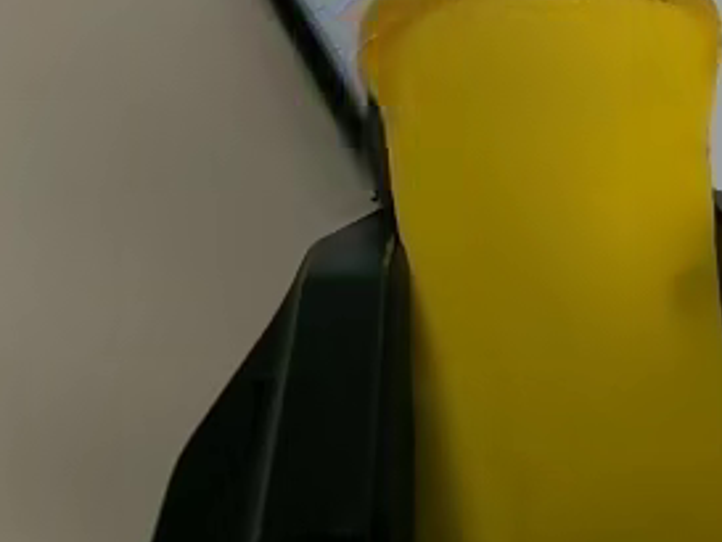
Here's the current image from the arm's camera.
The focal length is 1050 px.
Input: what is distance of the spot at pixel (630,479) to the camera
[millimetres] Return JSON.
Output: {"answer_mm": 80}
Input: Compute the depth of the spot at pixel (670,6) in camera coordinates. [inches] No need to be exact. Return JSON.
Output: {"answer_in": 4}
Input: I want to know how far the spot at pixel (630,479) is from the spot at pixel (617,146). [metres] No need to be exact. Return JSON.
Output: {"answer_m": 0.03}
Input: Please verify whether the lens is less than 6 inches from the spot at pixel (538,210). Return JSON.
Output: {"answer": true}
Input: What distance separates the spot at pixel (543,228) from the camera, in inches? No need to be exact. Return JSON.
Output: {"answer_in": 3}
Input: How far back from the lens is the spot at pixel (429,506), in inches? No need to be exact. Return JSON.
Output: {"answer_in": 3}
